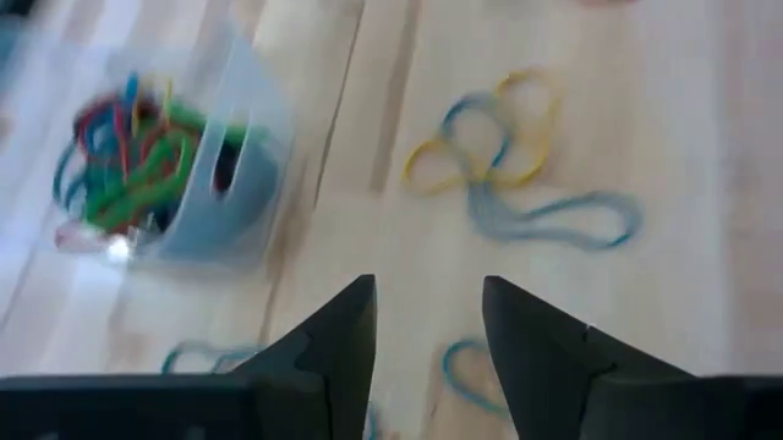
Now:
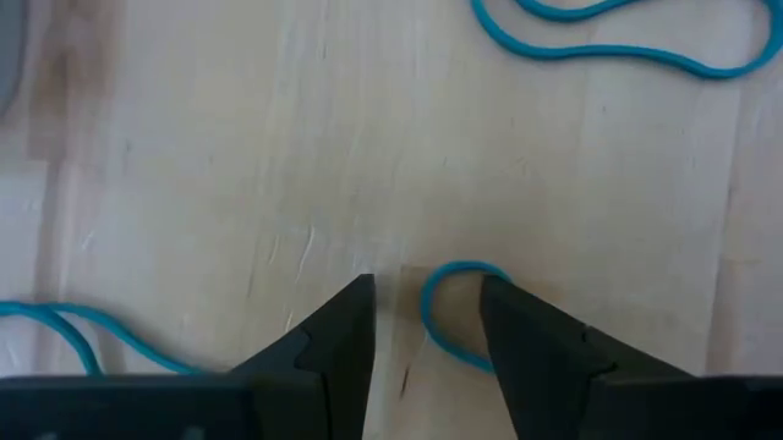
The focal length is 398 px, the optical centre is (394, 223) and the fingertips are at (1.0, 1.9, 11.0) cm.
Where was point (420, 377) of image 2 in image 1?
[443, 409]
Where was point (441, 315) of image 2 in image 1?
[455, 372]
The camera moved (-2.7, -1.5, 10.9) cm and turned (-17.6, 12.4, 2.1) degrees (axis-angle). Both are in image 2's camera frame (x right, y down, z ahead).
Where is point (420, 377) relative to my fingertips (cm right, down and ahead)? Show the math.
In image 1: (443, 409)
Lens distortion: small
With the camera's turn undone = (443, 409) rotated by (17.6, -12.4, -2.1) degrees = (359, 274)
Shift in y = 274 − 377 = -103 px
Pixels from centre = 274 − 223 = 51 px
Depth = (focal length × move down − pixels from centre × move ahead) / shift = (398 × (-1.5) − 51 × 10.9) / (-103) = (-597 − 555.9) / (-103) = -1152.9 / (-103) = 11.2 cm
Right of the camera = (x − centre x) × depth / focal length = (420 − 394) × 11.2 / 398 = 0.7 cm
Down from the camera = (y − centre y) × depth / focal length = (377 − 223) × 11.2 / 398 = 4.3 cm
From the fingertips = (right, down, depth) − fingertips = (0.7, 4.3, 11.2) − (1.0, 1.9, 11.0) = (-0.3, 2.4, 0.2) cm
Would closing now pinch that exact spot? no
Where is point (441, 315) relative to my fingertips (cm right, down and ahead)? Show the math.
In image 1: (455, 372)
Lens distortion: small
With the camera's turn undone = (455, 372) rotated by (17.6, -12.4, -2.1) degrees = (370, 242)
Shift in y = 242 − 315 = -73 px
Pixels from centre = 242 − 223 = 19 px
Depth = (focal length × move down − pixels from centre × move ahead) / shift = (398 × (-1.5) − 19 × 10.9) / (-73) = (-597 − 207.1) / (-73) = -804.1 / (-73) = 11.0 cm
Right of the camera = (x − centre x) × depth / focal length = (441 − 394) × 11.0 / 398 = 1.3 cm
Down from the camera = (y − centre y) × depth / focal length = (315 − 223) × 11.0 / 398 = 2.5 cm
From the fingertips = (right, down, depth) − fingertips = (1.3, 2.5, 11.0) − (1.0, 1.9, 11.0) = (0.3, 0.6, 0.0) cm
Would closing now pinch that exact spot? yes
